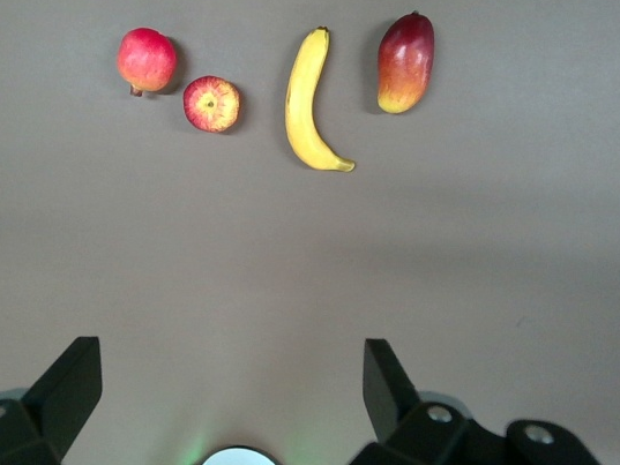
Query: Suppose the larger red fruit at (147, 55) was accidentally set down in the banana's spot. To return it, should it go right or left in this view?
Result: Left
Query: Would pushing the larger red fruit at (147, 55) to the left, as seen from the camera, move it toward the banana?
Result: No
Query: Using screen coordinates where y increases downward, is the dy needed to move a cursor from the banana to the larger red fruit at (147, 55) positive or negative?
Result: Negative
